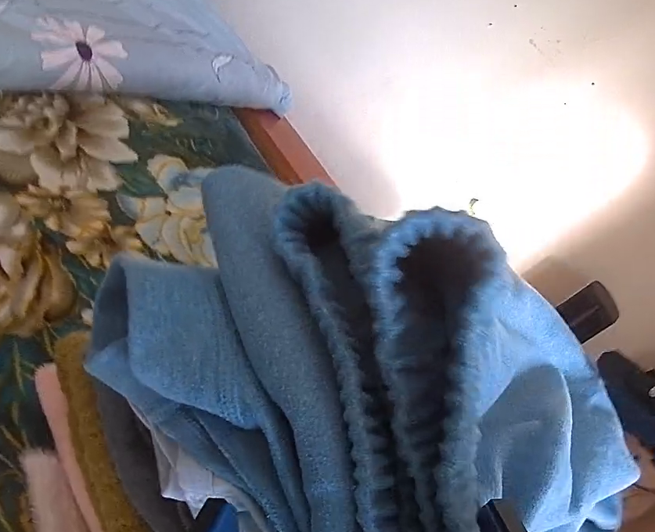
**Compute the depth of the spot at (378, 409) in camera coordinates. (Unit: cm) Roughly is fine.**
Close to 11cm.

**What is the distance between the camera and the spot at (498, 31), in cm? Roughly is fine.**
Close to 159cm.

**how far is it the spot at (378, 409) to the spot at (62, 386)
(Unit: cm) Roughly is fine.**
20cm

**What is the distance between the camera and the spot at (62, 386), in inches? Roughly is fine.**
Looks like 9in.

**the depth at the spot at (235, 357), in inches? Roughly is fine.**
5in.

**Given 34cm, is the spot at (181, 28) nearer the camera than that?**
No.

